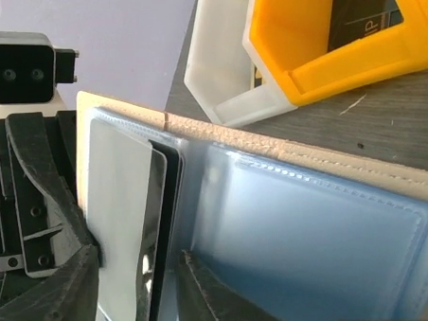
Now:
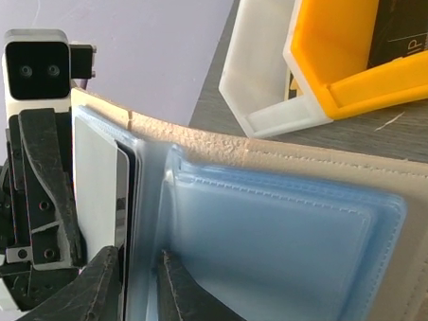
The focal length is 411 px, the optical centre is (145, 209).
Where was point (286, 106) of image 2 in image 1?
[251, 95]
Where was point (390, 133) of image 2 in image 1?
[354, 117]
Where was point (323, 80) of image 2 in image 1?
[284, 67]
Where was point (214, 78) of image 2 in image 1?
[181, 71]
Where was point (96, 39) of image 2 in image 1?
[62, 39]
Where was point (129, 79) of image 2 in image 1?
[98, 77]
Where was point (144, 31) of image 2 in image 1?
[110, 28]
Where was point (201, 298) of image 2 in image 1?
on the gripper
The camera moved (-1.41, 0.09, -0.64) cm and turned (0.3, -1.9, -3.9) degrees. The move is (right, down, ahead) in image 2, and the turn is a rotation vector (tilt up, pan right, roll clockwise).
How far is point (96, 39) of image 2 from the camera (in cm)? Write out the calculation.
Match in image 1: (62, 39)
Lens distortion: small
With the camera's turn undone = (62, 39) rotated by (-0.3, 1.9, 3.9) degrees = (88, 38)
Shift in x = 88 - 96 = -8 px, too small to triangulate
Depth by eye ~ 70.6 cm
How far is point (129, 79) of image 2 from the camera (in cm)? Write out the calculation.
Match in image 1: (98, 77)
Lens distortion: small
With the camera's turn undone = (98, 77) rotated by (-0.3, 1.9, 3.9) degrees = (121, 77)
Shift in x = 121 - 129 = -8 px, too small to triangulate
Depth by eye ~ 73.8 cm
